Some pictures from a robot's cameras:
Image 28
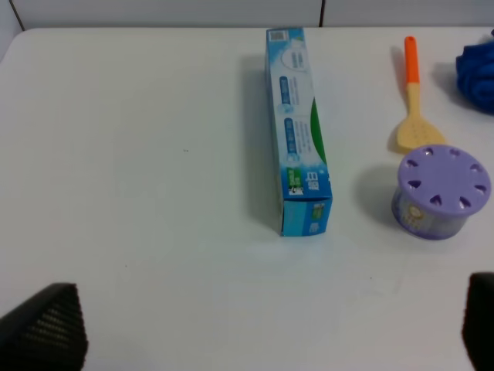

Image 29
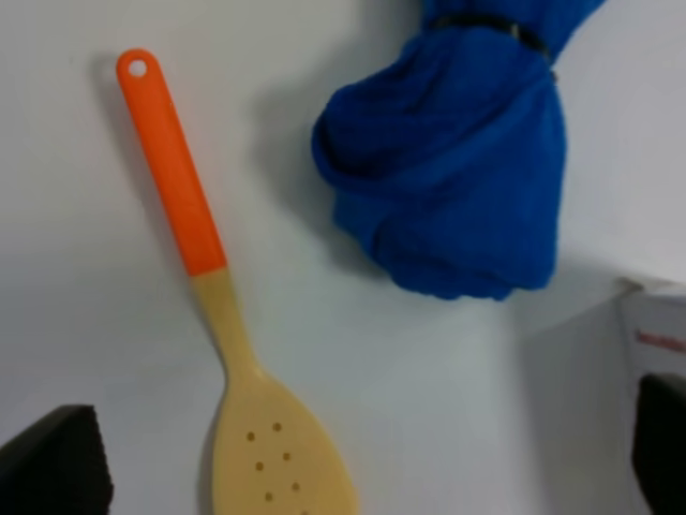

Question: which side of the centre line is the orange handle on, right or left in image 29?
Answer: Left.

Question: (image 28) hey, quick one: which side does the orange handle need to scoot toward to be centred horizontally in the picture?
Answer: Left.

